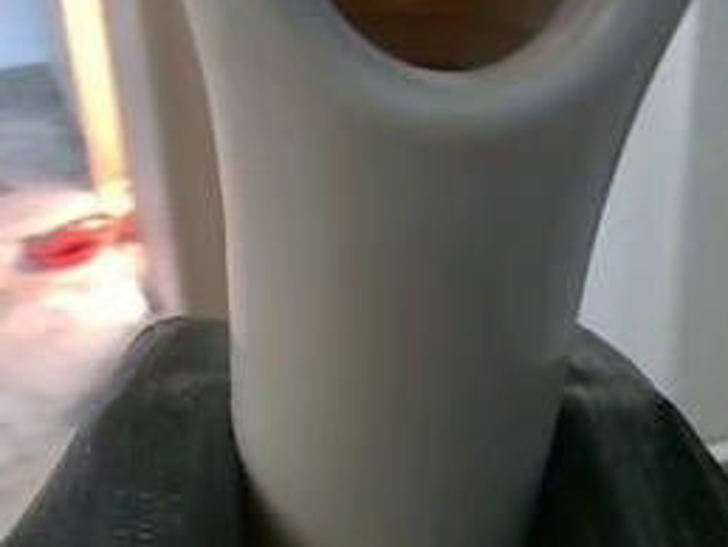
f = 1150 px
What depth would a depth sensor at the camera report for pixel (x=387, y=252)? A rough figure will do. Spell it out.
six centimetres
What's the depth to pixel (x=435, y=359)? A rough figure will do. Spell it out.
six centimetres
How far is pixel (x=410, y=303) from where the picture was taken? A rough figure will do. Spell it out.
six centimetres
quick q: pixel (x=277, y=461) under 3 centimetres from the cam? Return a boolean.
false
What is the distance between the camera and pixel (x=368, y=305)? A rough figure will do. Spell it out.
six centimetres
